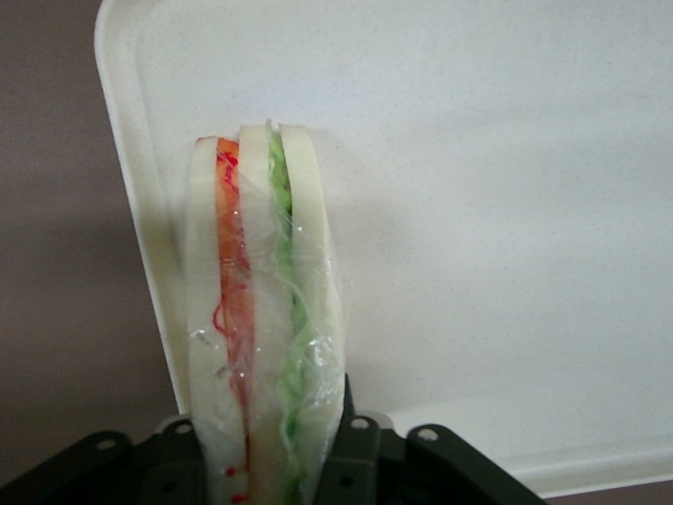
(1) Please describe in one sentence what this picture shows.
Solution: A sandwich in clear wrapping is positioned between the black fingers of a gripper, above a large off-white tray on a brownish surface.
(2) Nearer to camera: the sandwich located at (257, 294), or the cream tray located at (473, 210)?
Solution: The sandwich
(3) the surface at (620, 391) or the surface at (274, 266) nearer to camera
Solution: The surface at (274, 266)
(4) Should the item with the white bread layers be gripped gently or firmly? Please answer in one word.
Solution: Gently
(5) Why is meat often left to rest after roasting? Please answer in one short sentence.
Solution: Resting helps the meat retain its juices when it is cut.
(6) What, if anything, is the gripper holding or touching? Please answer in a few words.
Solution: A wrapped sandwich
